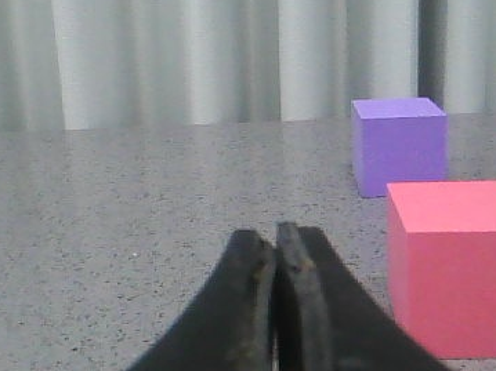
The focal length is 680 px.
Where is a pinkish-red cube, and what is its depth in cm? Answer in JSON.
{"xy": [470, 246], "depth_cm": 28.7}
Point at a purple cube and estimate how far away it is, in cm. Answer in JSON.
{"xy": [399, 135], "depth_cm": 48.3}
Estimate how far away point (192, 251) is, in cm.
41.8
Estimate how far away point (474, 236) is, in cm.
28.6
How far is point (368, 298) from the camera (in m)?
0.092
